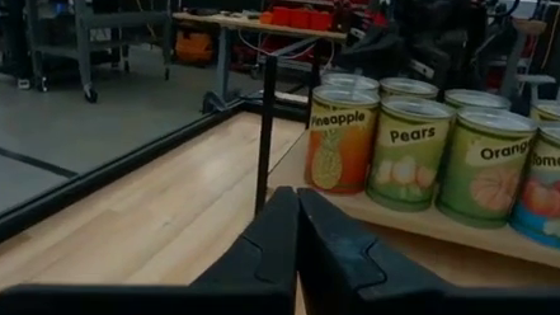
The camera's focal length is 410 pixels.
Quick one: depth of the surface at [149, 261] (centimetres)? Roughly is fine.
37 centimetres.

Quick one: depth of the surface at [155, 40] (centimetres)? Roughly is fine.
490 centimetres.

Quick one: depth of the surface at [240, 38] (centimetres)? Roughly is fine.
425 centimetres.

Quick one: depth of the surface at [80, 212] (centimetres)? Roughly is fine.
43 centimetres.

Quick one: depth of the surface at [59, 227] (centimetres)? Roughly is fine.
40 centimetres.

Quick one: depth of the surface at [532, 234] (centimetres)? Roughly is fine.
38 centimetres.

